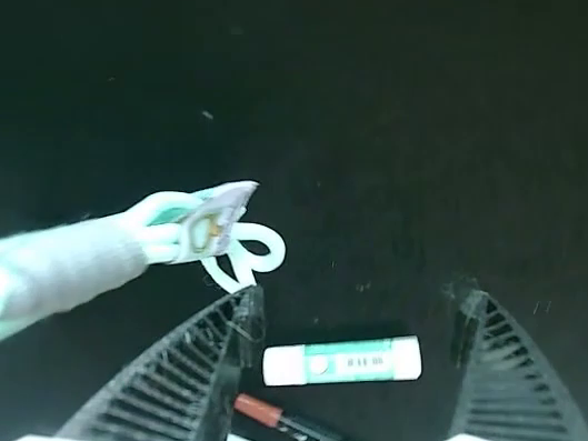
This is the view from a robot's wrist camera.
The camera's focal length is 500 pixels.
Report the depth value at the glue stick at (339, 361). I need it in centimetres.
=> Maybe 27.0 cm.
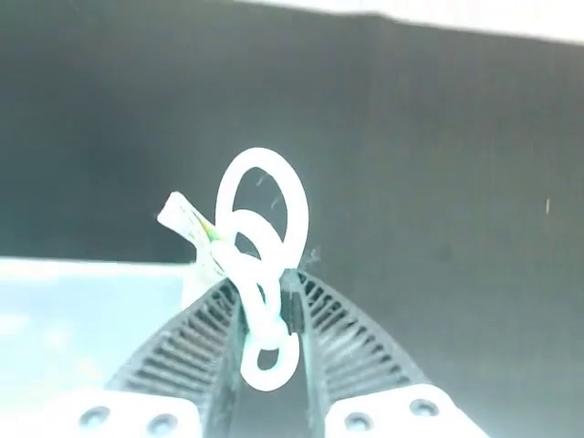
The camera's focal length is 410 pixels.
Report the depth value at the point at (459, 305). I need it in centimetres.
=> Maybe 30.2 cm.
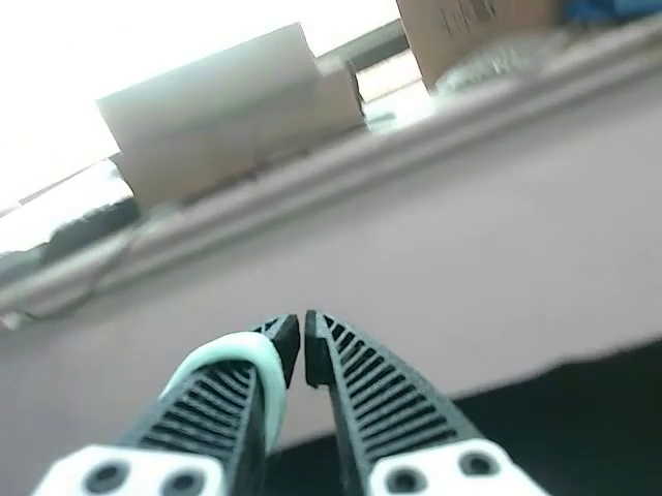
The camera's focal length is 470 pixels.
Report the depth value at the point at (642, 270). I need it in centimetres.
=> Maybe 38.6 cm.
